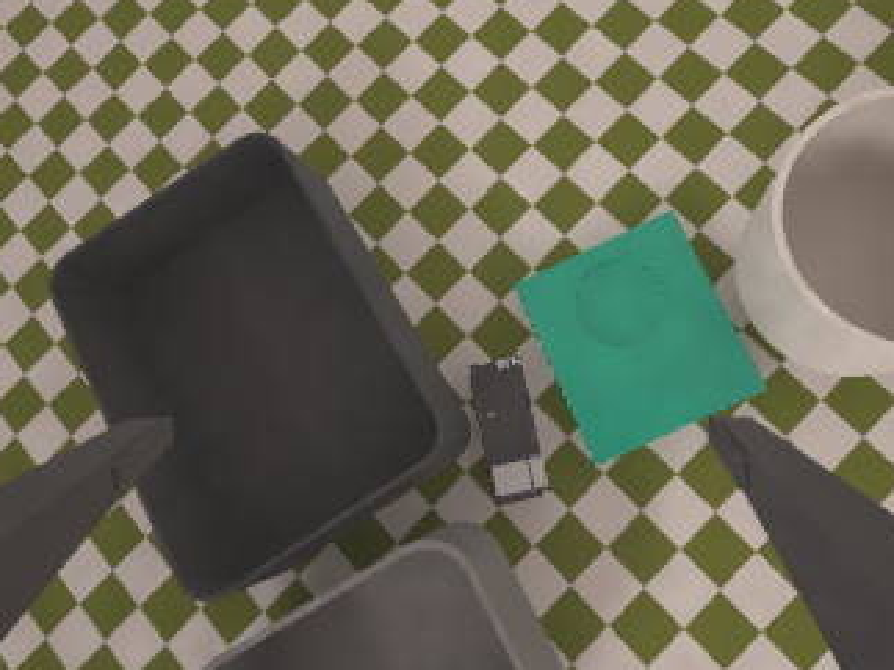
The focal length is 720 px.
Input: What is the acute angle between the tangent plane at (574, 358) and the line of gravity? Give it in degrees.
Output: 90°.
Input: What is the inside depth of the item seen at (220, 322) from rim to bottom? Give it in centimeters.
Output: 5 cm.
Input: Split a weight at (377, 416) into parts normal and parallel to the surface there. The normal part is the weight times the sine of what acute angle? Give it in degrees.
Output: 90°.
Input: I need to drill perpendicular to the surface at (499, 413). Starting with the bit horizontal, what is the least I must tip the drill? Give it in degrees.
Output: 90°.
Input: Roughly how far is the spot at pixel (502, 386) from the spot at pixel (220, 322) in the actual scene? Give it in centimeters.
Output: 14 cm.
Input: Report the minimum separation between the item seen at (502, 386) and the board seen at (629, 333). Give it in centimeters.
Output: 1 cm.
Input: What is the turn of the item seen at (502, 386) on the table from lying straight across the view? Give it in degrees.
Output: 79°.
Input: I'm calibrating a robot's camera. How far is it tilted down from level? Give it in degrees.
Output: 74°.
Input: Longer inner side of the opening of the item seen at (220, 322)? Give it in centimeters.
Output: 15 cm.
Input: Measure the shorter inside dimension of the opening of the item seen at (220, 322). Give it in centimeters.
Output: 11 cm.
